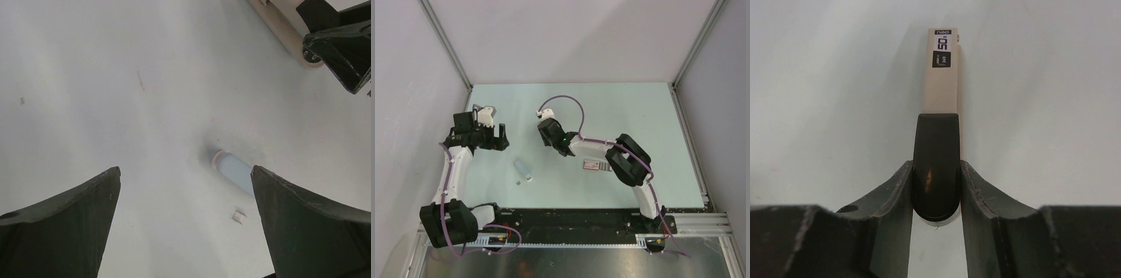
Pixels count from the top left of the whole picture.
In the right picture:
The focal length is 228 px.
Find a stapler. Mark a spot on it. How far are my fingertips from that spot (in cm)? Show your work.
Where the fingertips would meet: pixel (936, 166), depth: about 14.9 cm
Stapler: pixel (940, 81), depth: about 16.9 cm
Ahead = object depth - fingertip depth = 16.9 - 14.9 = 2.0 cm
Right of the fingertips: about 0.3 cm
Down from the fingertips: about -6.1 cm
Straight-line distance = sqrt(ahead^2 + right^2 + down^2) = sqrt(2.0^2 + 0.3^2 + (-6.1)^2) = 6.4 cm
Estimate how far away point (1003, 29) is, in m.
0.207
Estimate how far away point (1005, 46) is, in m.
0.206
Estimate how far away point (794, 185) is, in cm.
19.4
